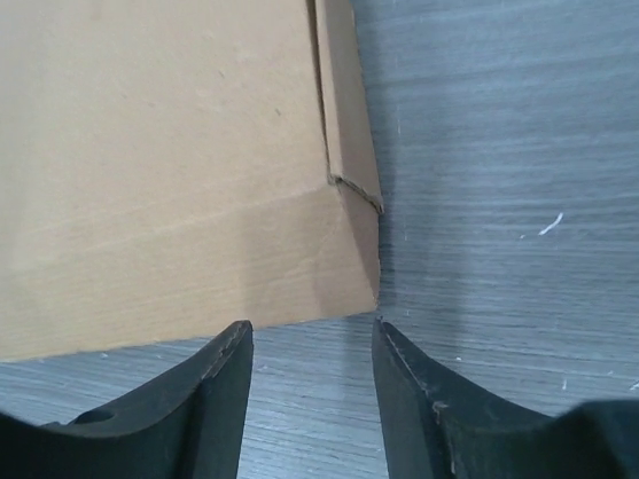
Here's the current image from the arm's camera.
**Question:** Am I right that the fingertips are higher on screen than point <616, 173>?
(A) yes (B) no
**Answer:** B

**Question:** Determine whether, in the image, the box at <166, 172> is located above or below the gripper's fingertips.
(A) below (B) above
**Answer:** B

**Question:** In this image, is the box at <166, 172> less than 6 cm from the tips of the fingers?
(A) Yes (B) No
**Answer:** B

